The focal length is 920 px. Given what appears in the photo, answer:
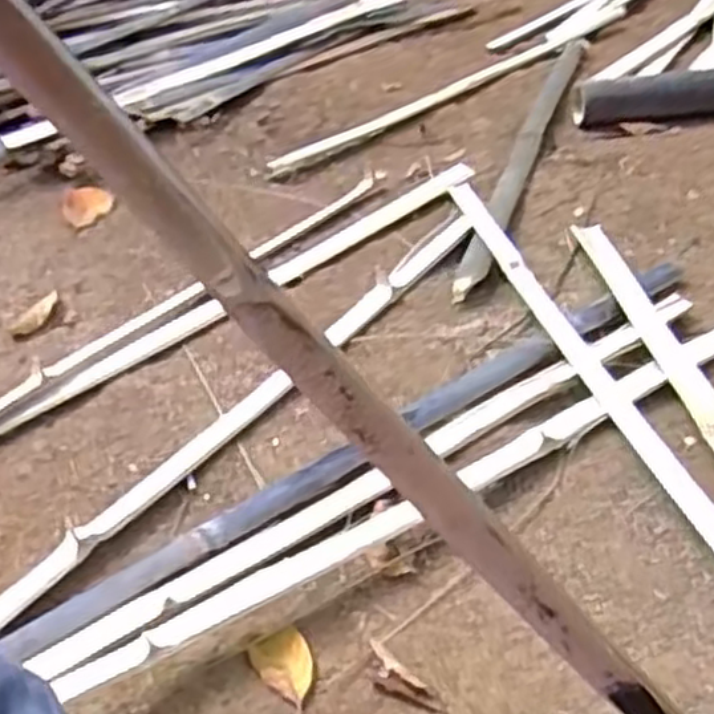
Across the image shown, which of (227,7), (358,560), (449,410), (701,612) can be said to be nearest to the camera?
(701,612)

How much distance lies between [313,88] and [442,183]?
496 millimetres

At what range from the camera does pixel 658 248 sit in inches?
48.59

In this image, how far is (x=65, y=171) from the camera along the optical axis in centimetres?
152.6

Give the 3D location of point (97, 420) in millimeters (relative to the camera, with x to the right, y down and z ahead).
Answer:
(-296, 74, 1061)

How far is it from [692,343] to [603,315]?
112mm

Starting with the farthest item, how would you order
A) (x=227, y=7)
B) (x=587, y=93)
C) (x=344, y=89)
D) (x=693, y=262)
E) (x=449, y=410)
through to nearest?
(x=227, y=7) > (x=344, y=89) > (x=587, y=93) > (x=693, y=262) > (x=449, y=410)

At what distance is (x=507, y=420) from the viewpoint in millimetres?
969

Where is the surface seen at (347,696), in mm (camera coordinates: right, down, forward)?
(-8, 278, 732)

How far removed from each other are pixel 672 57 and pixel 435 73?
447 mm

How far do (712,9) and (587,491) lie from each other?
4.961 ft

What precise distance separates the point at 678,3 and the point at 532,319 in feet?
4.251

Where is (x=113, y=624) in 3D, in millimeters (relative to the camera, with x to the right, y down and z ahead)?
(-215, 236, 798)

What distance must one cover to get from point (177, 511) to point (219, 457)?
79 mm

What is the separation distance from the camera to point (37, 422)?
1058 mm

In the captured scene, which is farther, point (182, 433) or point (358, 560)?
point (182, 433)

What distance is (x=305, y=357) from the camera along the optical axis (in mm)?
458

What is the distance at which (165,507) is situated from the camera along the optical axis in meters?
0.926

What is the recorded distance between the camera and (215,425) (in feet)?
3.276

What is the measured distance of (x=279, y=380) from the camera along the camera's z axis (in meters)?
1.051

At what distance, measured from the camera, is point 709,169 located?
1.426m

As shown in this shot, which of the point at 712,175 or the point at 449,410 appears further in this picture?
the point at 712,175

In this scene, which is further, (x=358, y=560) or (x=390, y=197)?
(x=390, y=197)
